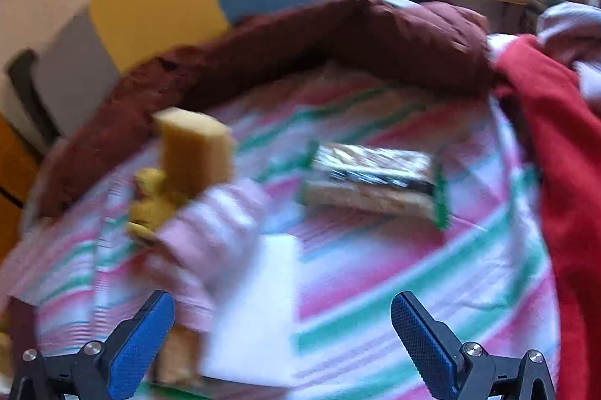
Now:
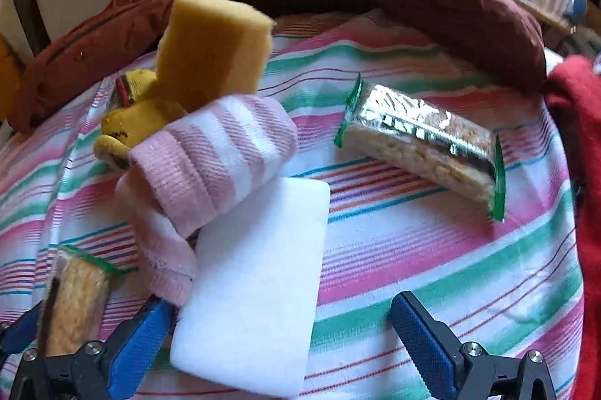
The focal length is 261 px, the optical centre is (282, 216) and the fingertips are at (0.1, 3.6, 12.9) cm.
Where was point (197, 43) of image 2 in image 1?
[182, 153]
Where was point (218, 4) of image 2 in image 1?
[189, 121]
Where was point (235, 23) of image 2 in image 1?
[203, 136]
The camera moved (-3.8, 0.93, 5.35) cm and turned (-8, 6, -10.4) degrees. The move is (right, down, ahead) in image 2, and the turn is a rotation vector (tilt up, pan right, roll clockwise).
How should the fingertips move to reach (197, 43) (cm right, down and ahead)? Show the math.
Same point in image 1: (182, 153)
Lens distortion: too large to triangulate
Estimated depth ≈ 12.8 cm
Right of the camera ≈ -5.2 cm
Down from the camera ≈ -10.7 cm
Offset = (right, down, depth) - fingertips = (-5.2, -10.7, 12.8) - (0.1, 3.6, 12.9) = (-5.3, -14.3, -0.1) cm
Between the fingers? no
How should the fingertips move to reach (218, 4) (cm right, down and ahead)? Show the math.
Same point in image 1: (189, 121)
Lens distortion: too large to triangulate
Estimated depth ≈ 11.3 cm
Right of the camera ≈ -3.8 cm
Down from the camera ≈ -12.6 cm
Offset = (right, down, depth) - fingertips = (-3.8, -12.6, 11.3) - (0.1, 3.6, 12.9) = (-3.9, -16.2, -1.6) cm
Between the fingers? no
